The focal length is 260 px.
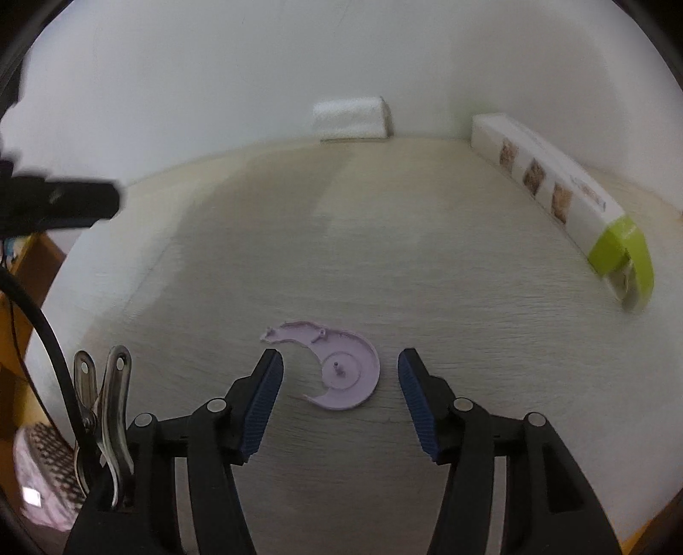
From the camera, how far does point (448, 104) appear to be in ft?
0.696

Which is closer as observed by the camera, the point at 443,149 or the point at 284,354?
the point at 284,354

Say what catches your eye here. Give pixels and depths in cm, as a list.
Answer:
- pale wood table (427,278): 16.2 cm
- folded white paper towel (352,118): 24.9 cm

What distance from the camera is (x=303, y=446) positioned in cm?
11.9

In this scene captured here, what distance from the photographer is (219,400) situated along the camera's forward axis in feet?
0.251

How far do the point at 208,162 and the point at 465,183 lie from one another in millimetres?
333

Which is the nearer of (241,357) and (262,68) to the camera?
(241,357)

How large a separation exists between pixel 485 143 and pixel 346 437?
0.289 meters

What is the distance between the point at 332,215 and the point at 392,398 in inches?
5.62

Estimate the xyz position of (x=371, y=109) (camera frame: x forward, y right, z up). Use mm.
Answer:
(236, 32, 190)

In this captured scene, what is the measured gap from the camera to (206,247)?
21.3 centimetres

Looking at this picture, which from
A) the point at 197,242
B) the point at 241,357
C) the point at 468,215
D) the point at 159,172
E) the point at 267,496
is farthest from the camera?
the point at 159,172

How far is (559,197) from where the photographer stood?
15.7 cm

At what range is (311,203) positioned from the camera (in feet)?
0.716

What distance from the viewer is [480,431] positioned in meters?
0.062

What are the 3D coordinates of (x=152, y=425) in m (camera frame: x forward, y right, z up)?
(0.060, -0.061, -0.045)

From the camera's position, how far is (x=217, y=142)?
0.295 meters

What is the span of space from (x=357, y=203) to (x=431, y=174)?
79 mm
